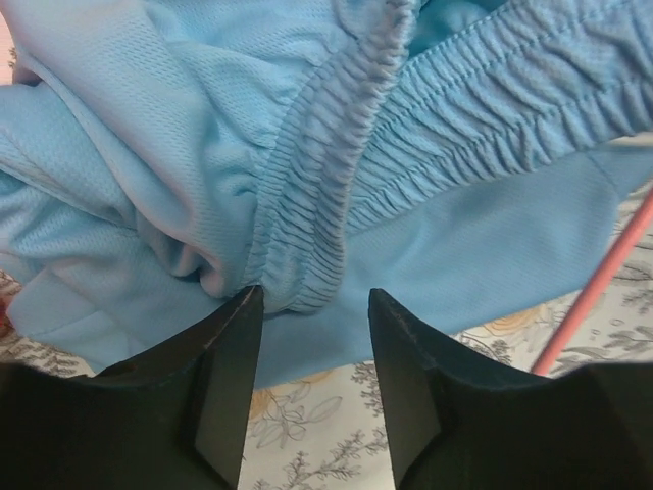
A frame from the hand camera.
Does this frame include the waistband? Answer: Yep
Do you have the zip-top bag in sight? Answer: Nope
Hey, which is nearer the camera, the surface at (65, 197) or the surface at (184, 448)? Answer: surface at (184, 448)
